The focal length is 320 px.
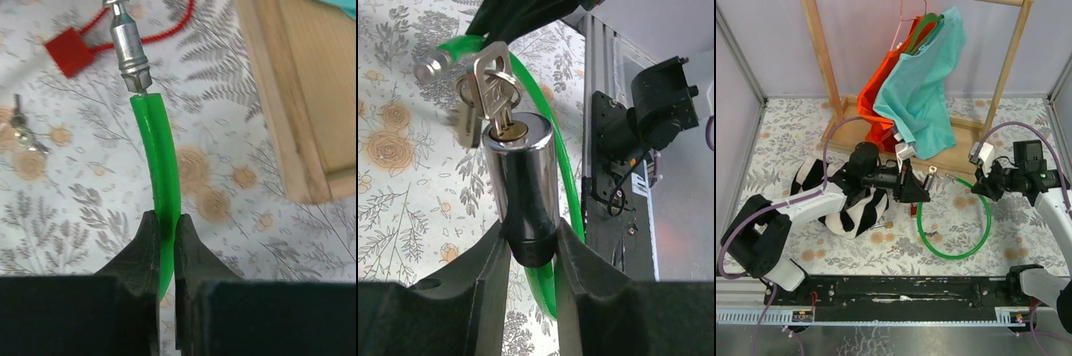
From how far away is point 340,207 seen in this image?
0.989 feet

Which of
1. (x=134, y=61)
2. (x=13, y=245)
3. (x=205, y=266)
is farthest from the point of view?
(x=13, y=245)

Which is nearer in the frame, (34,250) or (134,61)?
(134,61)

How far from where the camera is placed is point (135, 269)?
0.083 metres

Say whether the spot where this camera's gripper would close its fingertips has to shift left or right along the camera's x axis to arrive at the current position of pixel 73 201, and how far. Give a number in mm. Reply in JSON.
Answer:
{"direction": "left", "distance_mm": 92}

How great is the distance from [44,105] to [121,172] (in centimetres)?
9.3

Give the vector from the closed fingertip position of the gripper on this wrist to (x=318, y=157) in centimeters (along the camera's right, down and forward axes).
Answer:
(11.1, -3.6, 9.7)

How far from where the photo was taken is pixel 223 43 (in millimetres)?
298

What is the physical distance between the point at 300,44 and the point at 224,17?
7.4 cm

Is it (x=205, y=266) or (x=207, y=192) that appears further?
(x=207, y=192)

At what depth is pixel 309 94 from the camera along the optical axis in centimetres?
29.5

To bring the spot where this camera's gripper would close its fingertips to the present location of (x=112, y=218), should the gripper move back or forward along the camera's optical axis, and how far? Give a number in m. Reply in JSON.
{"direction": "forward", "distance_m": 0.143}

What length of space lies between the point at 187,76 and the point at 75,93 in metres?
0.104

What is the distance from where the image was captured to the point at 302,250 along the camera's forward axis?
0.983ft

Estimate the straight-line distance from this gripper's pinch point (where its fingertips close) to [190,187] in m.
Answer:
0.147

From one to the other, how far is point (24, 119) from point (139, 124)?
0.211 m

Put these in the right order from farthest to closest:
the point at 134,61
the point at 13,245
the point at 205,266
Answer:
the point at 13,245 > the point at 134,61 > the point at 205,266

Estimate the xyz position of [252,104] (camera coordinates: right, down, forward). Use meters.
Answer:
(0.069, -0.067, 0.299)

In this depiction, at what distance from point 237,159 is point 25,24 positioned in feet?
0.756

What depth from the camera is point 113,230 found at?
0.292 metres

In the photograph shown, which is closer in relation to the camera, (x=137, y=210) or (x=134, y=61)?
(x=134, y=61)

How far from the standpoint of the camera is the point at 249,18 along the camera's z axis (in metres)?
0.273

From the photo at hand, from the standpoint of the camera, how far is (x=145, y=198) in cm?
29.3

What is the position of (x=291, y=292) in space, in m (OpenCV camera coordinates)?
(0.012, 0.012, 0.033)

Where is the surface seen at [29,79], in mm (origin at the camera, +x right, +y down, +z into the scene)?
(-136, -90, 289)

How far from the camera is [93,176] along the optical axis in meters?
0.291

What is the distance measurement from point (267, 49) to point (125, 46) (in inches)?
6.79
